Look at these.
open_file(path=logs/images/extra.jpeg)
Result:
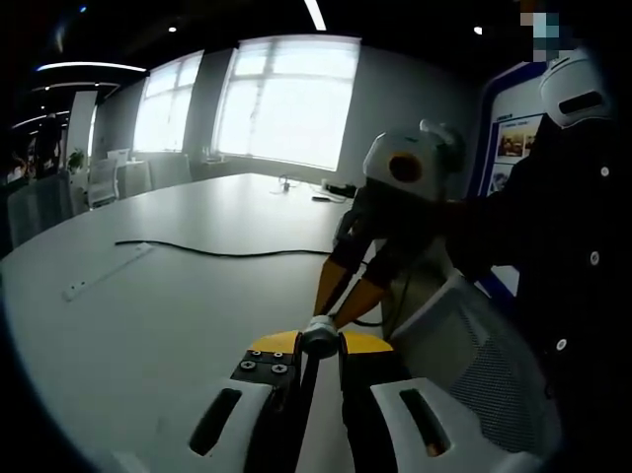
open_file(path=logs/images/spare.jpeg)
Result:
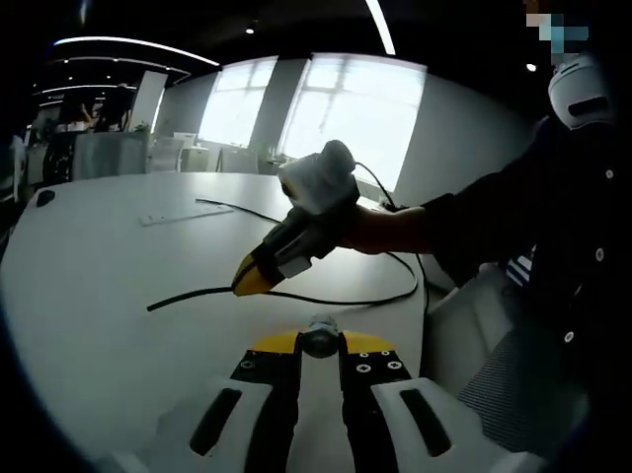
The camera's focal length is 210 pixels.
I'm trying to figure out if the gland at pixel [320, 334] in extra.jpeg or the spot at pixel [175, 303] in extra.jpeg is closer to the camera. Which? Should be the gland at pixel [320, 334] in extra.jpeg.
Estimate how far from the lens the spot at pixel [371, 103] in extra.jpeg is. 1.887 m.
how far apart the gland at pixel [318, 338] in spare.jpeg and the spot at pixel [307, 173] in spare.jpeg About 0.153 m, straight-line.
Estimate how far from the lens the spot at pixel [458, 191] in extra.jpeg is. Estimated at 1.949 m.
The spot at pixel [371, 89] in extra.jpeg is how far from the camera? Maybe 1.833 m.
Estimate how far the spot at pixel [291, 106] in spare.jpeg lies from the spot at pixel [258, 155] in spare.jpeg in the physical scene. Straight line: 0.907 m.
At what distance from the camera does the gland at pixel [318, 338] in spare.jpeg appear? About 0.104 m.
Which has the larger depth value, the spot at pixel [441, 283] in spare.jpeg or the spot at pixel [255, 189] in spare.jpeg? Probably the spot at pixel [441, 283] in spare.jpeg.
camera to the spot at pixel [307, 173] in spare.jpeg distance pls I'd say 0.201 m.
